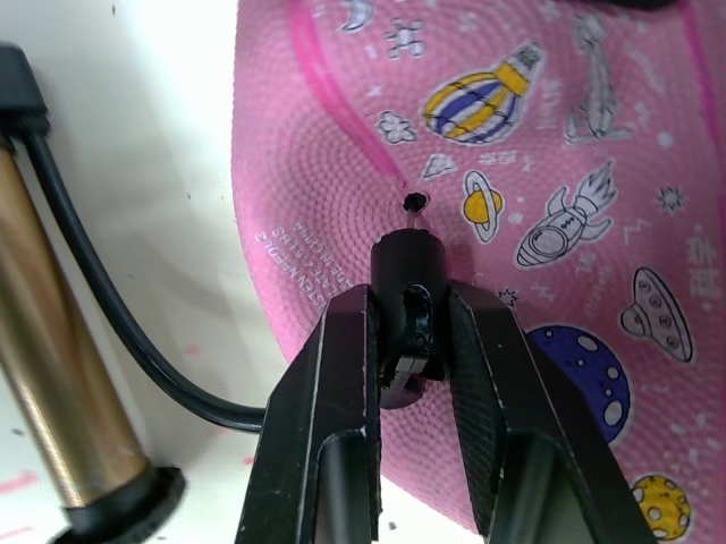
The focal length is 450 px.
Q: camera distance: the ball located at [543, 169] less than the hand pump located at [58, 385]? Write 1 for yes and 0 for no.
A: 1
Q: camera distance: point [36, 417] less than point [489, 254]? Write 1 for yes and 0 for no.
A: 0
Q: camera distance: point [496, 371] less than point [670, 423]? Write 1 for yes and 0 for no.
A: 1
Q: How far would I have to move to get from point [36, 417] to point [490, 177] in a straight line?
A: 167 millimetres
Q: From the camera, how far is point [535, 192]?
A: 105 millimetres
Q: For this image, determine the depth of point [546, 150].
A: 104 millimetres
